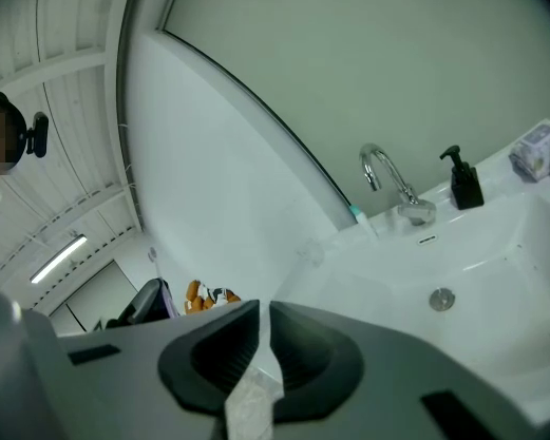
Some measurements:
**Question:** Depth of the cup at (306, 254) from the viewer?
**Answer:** 59.7 cm

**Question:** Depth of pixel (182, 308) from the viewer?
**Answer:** 282.9 cm

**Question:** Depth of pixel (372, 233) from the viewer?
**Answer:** 42.2 cm

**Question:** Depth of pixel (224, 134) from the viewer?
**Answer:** 61.3 cm

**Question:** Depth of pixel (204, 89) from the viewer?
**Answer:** 52.2 cm

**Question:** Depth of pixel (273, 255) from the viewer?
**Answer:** 90.0 cm

